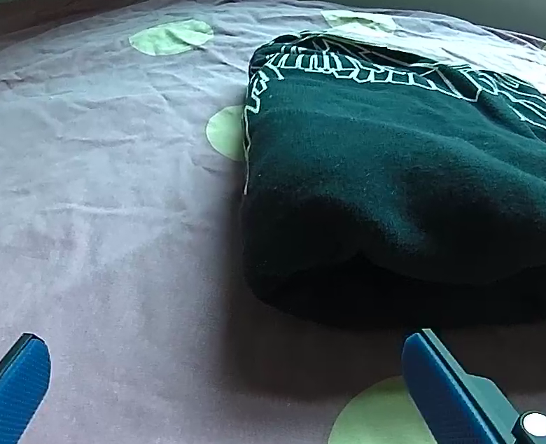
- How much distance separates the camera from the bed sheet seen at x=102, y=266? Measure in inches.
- 9.1 in
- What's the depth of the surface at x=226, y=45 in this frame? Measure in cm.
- 46.3 cm
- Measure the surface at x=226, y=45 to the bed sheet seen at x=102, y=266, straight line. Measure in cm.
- 32.7 cm
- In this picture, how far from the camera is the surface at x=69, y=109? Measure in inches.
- 14.0 in
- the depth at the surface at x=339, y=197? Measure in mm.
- 166 mm
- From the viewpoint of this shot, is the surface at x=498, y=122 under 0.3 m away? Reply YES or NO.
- YES
